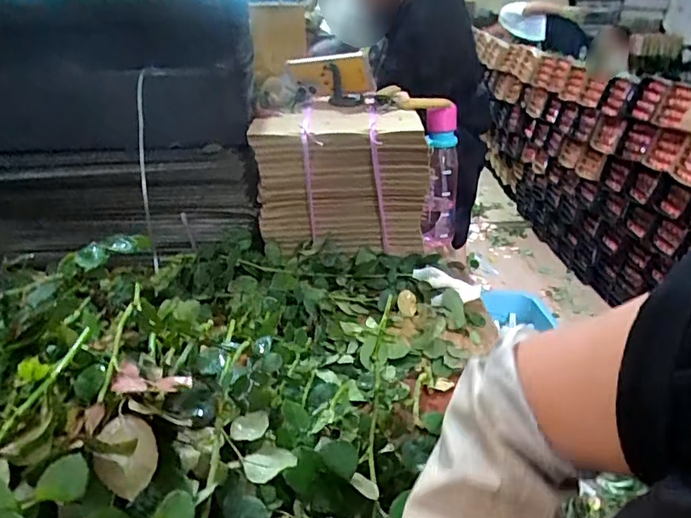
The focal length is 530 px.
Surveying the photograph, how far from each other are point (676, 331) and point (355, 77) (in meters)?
0.792

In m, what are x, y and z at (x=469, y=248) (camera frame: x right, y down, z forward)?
(0.669, -0.057, 2.844)

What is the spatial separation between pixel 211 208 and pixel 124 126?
23.0cm

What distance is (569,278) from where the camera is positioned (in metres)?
2.492

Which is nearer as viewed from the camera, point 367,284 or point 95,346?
point 95,346

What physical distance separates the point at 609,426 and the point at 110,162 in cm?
78.5

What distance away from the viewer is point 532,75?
261.5 centimetres

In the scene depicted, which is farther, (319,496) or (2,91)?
(2,91)

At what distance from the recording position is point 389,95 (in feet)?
3.150

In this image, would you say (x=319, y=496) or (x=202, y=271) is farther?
(x=202, y=271)

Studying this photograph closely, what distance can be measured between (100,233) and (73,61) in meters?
0.293

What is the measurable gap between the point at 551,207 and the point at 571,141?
1.356ft

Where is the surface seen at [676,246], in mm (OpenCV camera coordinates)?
(1182, -44, 1888)

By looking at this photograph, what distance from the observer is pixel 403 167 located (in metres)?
0.861

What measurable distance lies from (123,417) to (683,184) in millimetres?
1909

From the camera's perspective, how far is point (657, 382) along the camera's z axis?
24.8 centimetres

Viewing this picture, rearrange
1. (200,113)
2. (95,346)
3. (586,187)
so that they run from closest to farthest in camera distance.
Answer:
(95,346) → (200,113) → (586,187)

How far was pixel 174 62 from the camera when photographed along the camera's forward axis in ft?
2.775

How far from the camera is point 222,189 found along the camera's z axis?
896 mm

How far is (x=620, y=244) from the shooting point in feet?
7.147

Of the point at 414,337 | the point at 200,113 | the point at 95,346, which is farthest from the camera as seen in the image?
the point at 200,113

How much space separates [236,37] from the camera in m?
0.800

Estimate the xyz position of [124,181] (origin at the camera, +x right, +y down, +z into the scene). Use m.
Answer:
(-0.361, -0.128, 0.864)
